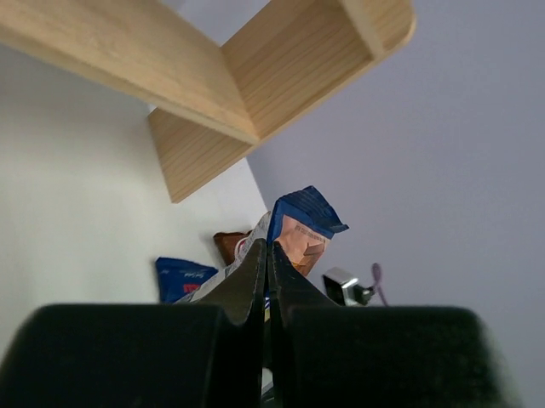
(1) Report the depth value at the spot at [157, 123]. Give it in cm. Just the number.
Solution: 65.2
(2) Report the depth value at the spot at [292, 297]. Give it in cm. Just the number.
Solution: 8.4
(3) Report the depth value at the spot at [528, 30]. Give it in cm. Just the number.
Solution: 68.3
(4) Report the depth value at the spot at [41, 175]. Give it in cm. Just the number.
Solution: 43.6
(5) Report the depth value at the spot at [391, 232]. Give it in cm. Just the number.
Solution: 81.0
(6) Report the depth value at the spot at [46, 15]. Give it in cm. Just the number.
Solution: 27.7
